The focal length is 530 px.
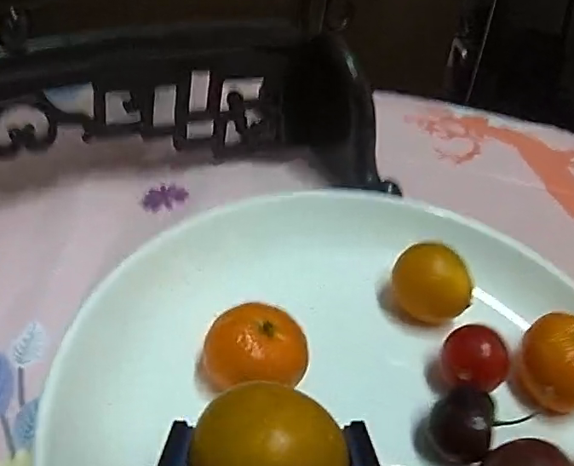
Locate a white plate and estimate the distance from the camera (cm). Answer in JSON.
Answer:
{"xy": [130, 306], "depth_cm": 18.8}

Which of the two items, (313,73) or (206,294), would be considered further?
(313,73)

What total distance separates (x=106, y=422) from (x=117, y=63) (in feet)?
0.556

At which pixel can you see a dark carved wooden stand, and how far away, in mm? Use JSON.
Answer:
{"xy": [27, 127], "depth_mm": 239}

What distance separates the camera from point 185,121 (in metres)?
0.286

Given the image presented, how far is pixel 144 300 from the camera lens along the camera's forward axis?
194 mm

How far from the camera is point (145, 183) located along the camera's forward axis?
289 millimetres

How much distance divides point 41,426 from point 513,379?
19.7cm

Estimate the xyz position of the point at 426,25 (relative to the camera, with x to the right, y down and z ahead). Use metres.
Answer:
(0.272, -0.412, 0.950)

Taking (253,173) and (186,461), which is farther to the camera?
(253,173)

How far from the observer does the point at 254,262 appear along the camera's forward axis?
0.232m

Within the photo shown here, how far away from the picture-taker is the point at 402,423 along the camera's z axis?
19.3cm

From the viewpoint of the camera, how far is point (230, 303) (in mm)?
218

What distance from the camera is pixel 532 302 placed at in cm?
24.2

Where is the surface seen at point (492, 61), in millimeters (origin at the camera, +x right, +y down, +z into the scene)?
(394, -339, 921)

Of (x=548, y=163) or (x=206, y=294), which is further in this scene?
(x=548, y=163)

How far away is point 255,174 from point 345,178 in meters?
0.054

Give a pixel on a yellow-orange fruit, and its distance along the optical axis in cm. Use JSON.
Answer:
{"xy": [268, 463], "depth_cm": 9.5}

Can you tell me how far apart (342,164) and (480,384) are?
162 mm

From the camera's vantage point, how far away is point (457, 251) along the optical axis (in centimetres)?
25.5
